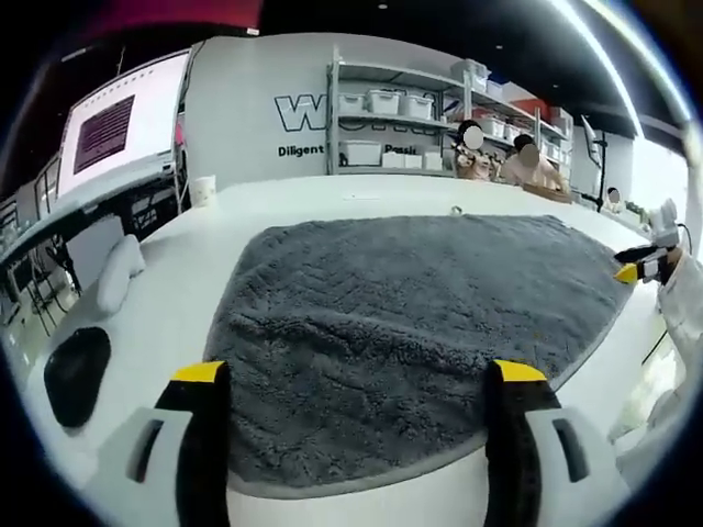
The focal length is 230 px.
(1) So how far away from us is the spot at x=250, y=80 in this picture? Answer in a sentence.
Solution: The distance from the camera to the spot at x=250, y=80 comes out to 1.84 meters.
(2) So how far away from us is the spot at x=408, y=147 in this picture? Answer in a sentence.
Solution: The distance from the camera to the spot at x=408, y=147 comes out to 2.70 meters.
(3) So how far away from us is the spot at x=177, y=282 in this picture? Answer in a sentence.
Solution: The distance from the camera to the spot at x=177, y=282 comes out to 0.19 meters.
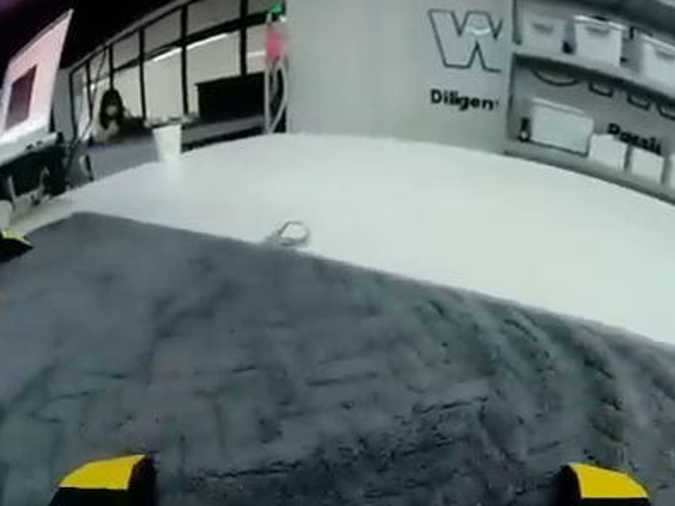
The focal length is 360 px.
(4) So how far away from us is the spot at x=484, y=117 in this picture? Answer in a sentence.
Solution: The distance from the camera to the spot at x=484, y=117 comes out to 2.29 meters.
(5) So how far away from us is the spot at x=173, y=33 in this picture? Answer in a sentence.
Solution: The distance from the camera to the spot at x=173, y=33 comes out to 3.73 meters.
(6) So how far away from us is the spot at x=390, y=35 in this picture? Answer in a sentence.
Solution: The distance from the camera to the spot at x=390, y=35 comes out to 2.34 meters.
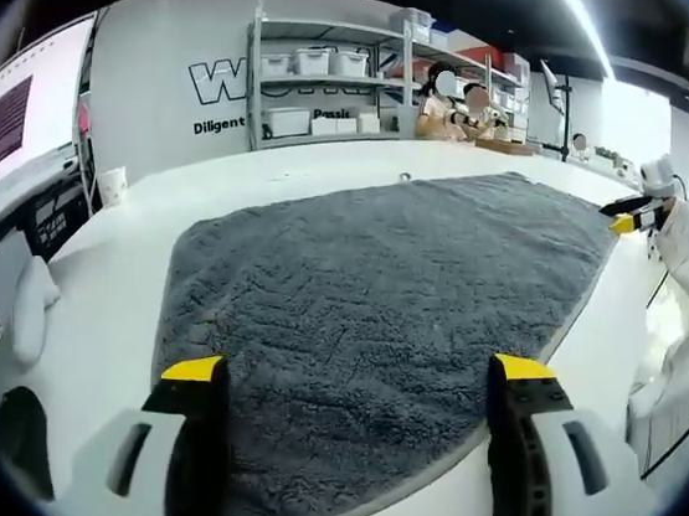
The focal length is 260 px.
(7) So how far away from us is the spot at x=474, y=101 in this picture? Answer in a sentence.
Solution: The distance from the camera to the spot at x=474, y=101 comes out to 1.58 meters.
(8) So how far away from us is the spot at x=310, y=382 in this picture? Answer in a sentence.
Solution: The distance from the camera to the spot at x=310, y=382 comes out to 0.11 meters.
(9) So how far away from us is the spot at x=271, y=143 in this picture? Answer in a sentence.
Solution: The distance from the camera to the spot at x=271, y=143 comes out to 2.10 meters.
